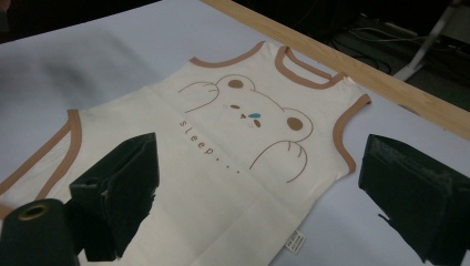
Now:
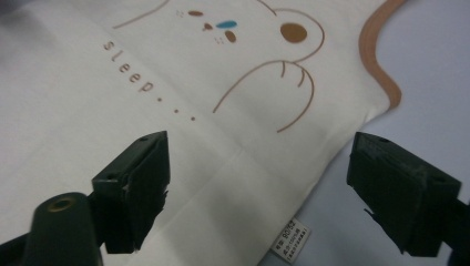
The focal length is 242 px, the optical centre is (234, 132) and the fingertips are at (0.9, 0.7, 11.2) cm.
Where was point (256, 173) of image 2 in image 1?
[275, 205]
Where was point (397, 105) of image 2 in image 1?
[353, 172]
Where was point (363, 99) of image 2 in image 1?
[334, 166]
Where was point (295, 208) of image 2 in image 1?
[297, 225]
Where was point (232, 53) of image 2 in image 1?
[258, 134]
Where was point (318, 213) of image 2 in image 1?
[310, 228]
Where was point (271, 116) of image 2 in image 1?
[282, 173]
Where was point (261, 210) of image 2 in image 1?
[278, 225]
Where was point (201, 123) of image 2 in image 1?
[243, 175]
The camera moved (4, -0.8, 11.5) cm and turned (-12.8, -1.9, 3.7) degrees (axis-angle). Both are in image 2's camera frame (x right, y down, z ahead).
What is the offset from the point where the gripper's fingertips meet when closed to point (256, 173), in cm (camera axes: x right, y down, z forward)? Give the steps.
Same point in image 1: (275, 205)
Lens distortion: small
Corrected for the turn = (275, 205) rotated by (12.8, 1.9, -3.7) degrees = (284, 146)
Disparity in x = 284 − 256 = 28 px
Pixels from centre = 284 − 234 = 50 px
Depth = (focal length × move right − pixels from centre × move ahead) ÷ disparity = (242 × 4 − 50 × 11.5) ÷ 28 = (968 − 575) ÷ 28 = 393 ÷ 28 = 14.0 cm
Right of the camera = (x − centre x) × depth ÷ focal length = (256 − 234) × 14.0 ÷ 242 = 1.3 cm
Down from the camera = (y − centre y) × depth ÷ focal length = (173 − 132) × 14.0 ÷ 242 = 2.4 cm
From the fingertips = (right, down, depth) − fingertips = (1.3, 2.4, 14.0) − (0.9, 0.7, 11.2) = (0.4, 1.7, 2.8) cm
Between the fingers? no
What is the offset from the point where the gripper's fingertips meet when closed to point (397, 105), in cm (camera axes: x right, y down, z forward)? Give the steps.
Same point in image 1: (353, 172)
Lens distortion: small
Corrected for the turn = (353, 172) rotated by (12.8, 1.9, -3.7) degrees = (363, 110)
Disparity in x = 363 − 397 = -34 px
Pixels from centre = 363 − 234 = 129 px
Depth = (focal length × move right − pixels from centre × move ahead) ÷ disparity = (242 × 4 − 129 × 11.5) ÷ (-34) = (968 − 1483.5) ÷ (-34) = -515.5 ÷ (-34) = 15.2 cm
Right of the camera = (x − centre x) × depth ÷ focal length = (397 − 234) × 15.2 ÷ 242 = 10.2 cm
Down from the camera = (y − centre y) × depth ÷ focal length = (105 − 132) × 15.2 ÷ 242 = -1.7 cm
From the fingertips = (right, down, depth) − fingertips = (10.2, -1.7, 15.2) − (0.9, 0.7, 11.2) = (9.3, -2.4, 4.0) cm
Between the fingers? no
